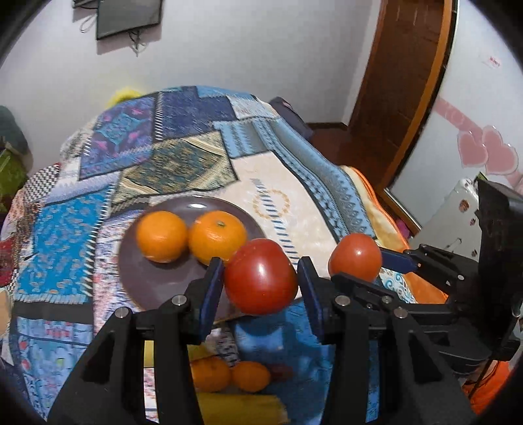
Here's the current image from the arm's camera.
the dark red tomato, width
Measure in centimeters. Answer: 4.3 cm
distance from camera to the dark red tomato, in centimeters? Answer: 10.4 cm
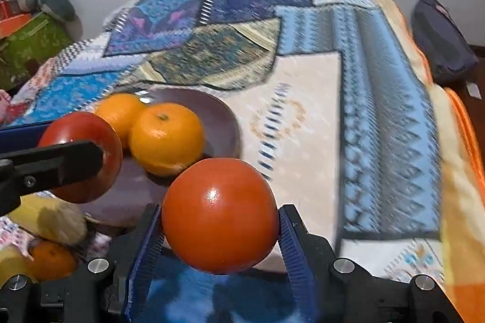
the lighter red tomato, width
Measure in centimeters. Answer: 4.4 cm
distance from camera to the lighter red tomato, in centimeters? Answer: 9.6 cm
